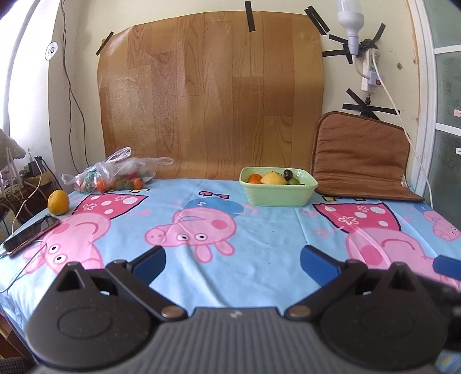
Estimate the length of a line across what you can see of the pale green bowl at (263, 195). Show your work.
Real size ~ 15.0 cm
Opposite edges: (242, 185), (315, 188)
Size in pixels = sqrt((315 - 242)**2 + (188 - 185)**2) = 73 px
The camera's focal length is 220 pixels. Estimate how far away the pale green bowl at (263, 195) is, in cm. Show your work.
Depth = focal length * real size / size in pixels = 220 * 15.0 / 73 = 45.2 cm
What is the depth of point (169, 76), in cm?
56.4
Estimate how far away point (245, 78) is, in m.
0.55
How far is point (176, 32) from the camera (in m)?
0.50
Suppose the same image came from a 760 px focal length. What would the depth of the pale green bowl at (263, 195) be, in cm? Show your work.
Depth = focal length * real size / size in pixels = 760 * 15.0 / 73 = 156.2 cm
